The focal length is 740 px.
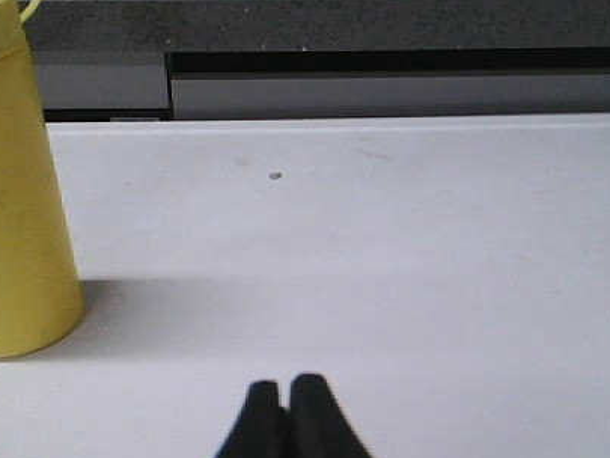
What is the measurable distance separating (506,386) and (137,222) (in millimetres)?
241

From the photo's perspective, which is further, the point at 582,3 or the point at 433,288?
the point at 582,3

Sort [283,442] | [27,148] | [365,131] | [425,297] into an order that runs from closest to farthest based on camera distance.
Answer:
[283,442] → [27,148] → [425,297] → [365,131]

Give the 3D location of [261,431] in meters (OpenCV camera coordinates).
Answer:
(-0.006, 0.026, 0.094)

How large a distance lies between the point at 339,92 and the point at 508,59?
0.438ft

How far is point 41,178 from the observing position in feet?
1.064

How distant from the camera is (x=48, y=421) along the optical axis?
320 millimetres

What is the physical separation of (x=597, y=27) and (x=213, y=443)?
0.407 meters

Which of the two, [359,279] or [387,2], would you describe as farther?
[387,2]

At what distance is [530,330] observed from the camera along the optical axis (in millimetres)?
371

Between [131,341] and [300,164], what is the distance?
202 millimetres

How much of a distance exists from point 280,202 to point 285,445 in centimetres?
38.7

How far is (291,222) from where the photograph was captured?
1.500ft

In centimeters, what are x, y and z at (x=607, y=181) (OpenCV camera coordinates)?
(19.9, -3.1, 49.5)

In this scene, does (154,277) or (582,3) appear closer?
(154,277)

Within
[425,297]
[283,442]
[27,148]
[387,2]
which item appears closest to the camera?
[283,442]

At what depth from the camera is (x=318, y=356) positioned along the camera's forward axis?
0.356 m

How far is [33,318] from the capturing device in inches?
13.65

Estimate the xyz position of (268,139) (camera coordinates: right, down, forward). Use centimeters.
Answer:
(-2.7, -6.7, 55.2)

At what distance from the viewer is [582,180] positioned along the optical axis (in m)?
0.498

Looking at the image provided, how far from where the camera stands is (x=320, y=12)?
0.528m

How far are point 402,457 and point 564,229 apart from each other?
0.673 feet

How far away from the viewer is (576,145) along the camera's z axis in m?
0.539
